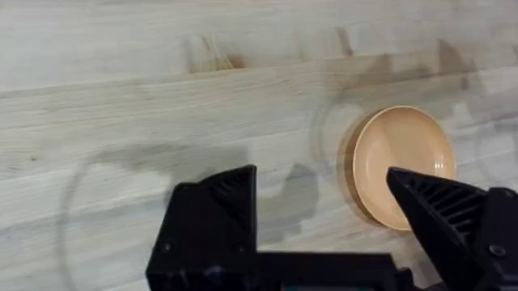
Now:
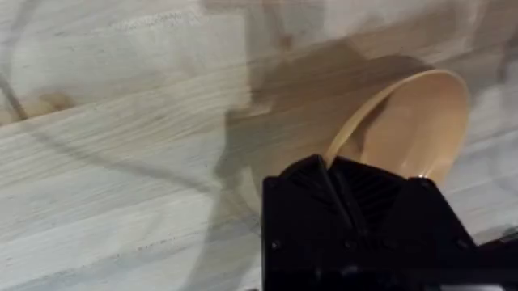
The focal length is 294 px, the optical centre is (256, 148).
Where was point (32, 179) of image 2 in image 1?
[209, 107]
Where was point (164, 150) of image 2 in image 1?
[285, 101]
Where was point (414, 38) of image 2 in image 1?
[414, 59]
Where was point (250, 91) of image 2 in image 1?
[333, 74]
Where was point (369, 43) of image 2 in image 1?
[392, 58]
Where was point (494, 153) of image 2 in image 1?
[473, 138]
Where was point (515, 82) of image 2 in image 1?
[471, 92]
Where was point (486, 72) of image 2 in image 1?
[454, 84]
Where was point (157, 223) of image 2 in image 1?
[274, 153]
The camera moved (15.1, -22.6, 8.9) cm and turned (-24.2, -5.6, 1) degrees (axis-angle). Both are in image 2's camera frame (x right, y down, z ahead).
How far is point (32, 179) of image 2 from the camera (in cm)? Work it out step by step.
Same point in image 1: (209, 107)
Lens distortion: small
Without the rotation = (209, 107) rotated by (24.2, 5.6, -1) degrees = (231, -35)
Shift in y = -35 − 179 = -214 px
Pixels from centre = -35 − 148 = -183 px
Depth = (focal length × move down − pixels from centre × move ahead) ÷ shift = (294 × (-22.6) − (-183) × 8.9) ÷ (-214) = (-6644.4 − (-1628.7)) ÷ (-214) = -5015.7 ÷ (-214) = 23.4 cm
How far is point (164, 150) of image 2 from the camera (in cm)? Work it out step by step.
Same point in image 1: (285, 101)
Lens distortion: small
Without the rotation = (285, 101) rotated by (24.2, 5.6, -1) degrees = (321, -48)
Shift in y = -48 − 150 = -198 px
Pixels from centre = -48 − 148 = -196 px
Depth = (focal length × move down − pixels from centre × move ahead) ÷ shift = (294 × (-22.6) − (-196) × 8.9) ÷ (-198) = (-6644.4 − (-1744.4)) ÷ (-198) = -4900 ÷ (-198) = 24.7 cm
